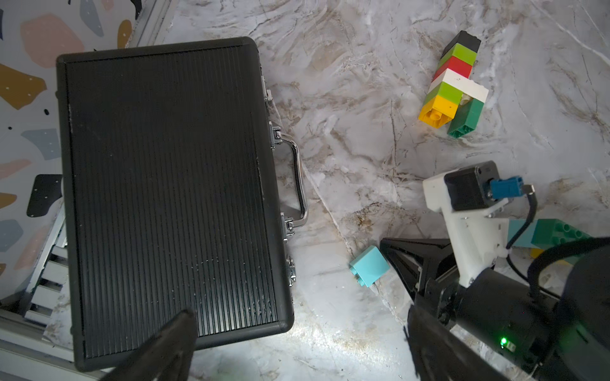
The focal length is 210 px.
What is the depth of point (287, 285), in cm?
21.9
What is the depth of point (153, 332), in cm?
19.8
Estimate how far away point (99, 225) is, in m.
0.203
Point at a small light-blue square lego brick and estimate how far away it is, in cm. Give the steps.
Pixel: (369, 265)
Edges: (356, 278), (382, 255)
Size in pixels = √((382 − 356)² + (278 − 255)²) = 35 px
Actual size ≈ 4.2 cm
Depth = focal length × actual size / size in pixels = 210 × 4.2 / 35 = 25.2 cm
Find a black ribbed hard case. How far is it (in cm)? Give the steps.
Pixel: (165, 184)
Edges: (66, 213), (278, 192)
Size in pixels = √((278 − 66)² + (213 − 192)²) = 213 px
Actual size ≈ 20.2 cm
Depth = focal length × actual size / size in pixels = 210 × 20.2 / 213 = 19.9 cm
